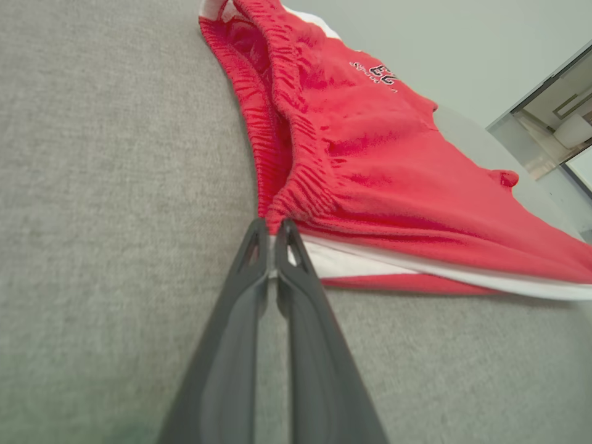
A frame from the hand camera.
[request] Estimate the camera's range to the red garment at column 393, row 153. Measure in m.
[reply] 0.188 meters.
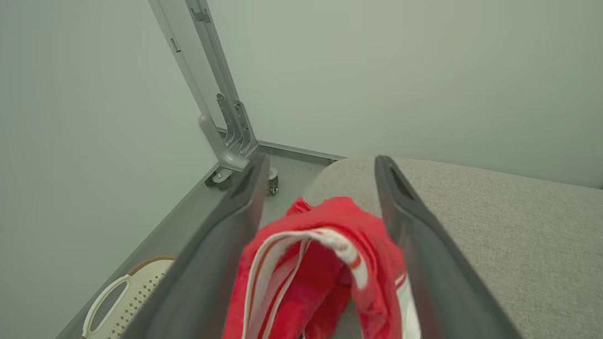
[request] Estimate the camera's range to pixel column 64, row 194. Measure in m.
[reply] 0.523 meters.
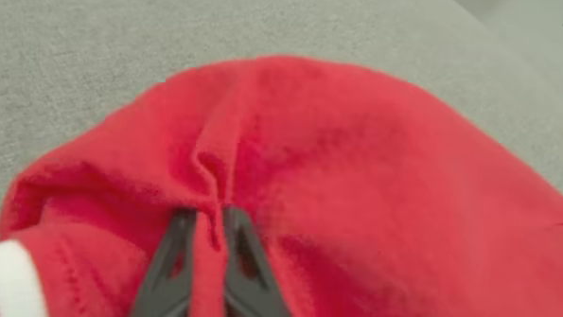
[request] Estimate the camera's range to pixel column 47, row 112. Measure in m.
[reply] 0.179 meters.
